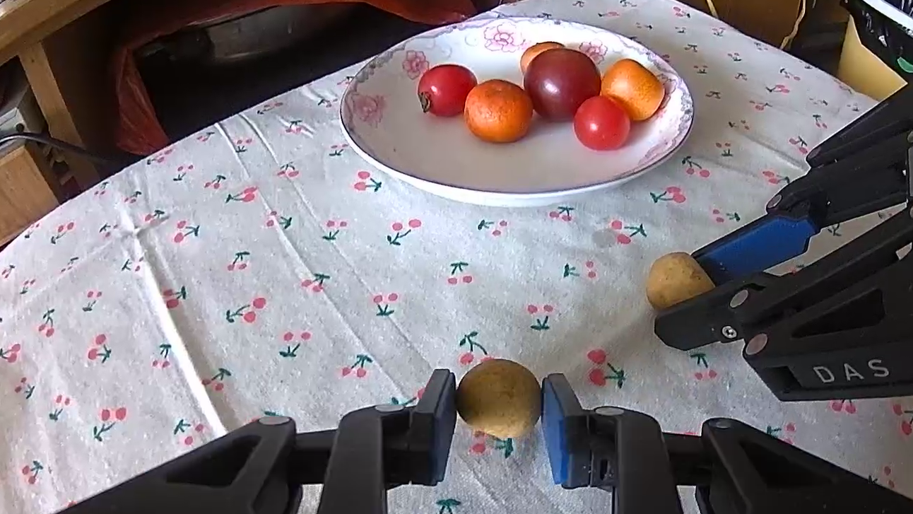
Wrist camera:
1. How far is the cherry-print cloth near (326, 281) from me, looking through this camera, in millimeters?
216 mm.
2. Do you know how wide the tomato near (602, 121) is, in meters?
0.029 m.
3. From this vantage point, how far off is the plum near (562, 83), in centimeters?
25.8 cm.
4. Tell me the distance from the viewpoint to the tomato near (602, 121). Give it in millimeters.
246 mm.
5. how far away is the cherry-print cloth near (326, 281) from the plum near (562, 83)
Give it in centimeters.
15.1 cm.
